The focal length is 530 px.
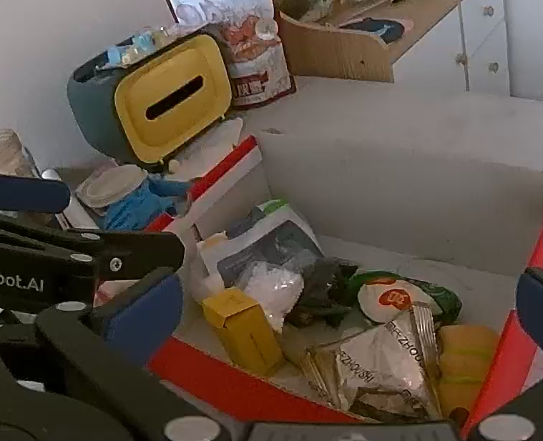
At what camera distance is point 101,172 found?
68.8 centimetres

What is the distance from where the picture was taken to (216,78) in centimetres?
70.0

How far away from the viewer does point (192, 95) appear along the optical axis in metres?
0.681

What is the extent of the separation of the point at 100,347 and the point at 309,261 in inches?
14.47

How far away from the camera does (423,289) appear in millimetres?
373

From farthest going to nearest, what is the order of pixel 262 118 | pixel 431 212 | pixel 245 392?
pixel 262 118
pixel 431 212
pixel 245 392

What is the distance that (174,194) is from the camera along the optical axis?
0.599 metres

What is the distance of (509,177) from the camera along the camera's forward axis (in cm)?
34.3

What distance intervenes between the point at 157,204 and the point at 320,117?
0.819ft

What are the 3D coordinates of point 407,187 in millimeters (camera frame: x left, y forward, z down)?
(-106, 410, -25)

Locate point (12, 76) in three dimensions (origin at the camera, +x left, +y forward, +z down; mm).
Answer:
(371, 676, -187)

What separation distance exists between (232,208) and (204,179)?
0.150 feet

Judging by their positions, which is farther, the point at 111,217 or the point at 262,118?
the point at 262,118

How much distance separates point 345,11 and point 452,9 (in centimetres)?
19.7

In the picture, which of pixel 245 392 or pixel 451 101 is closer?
pixel 245 392

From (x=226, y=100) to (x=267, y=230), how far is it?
0.326 meters

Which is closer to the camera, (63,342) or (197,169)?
(63,342)

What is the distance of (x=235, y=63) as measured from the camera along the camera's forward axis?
72.7 centimetres

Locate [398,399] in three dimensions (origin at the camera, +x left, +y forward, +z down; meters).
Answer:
(-0.070, 0.291, 0.104)

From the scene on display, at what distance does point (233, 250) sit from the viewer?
0.437m

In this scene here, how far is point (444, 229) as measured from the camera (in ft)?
1.349

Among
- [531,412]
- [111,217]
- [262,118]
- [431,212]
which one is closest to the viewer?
[531,412]

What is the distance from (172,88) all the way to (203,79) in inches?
2.04
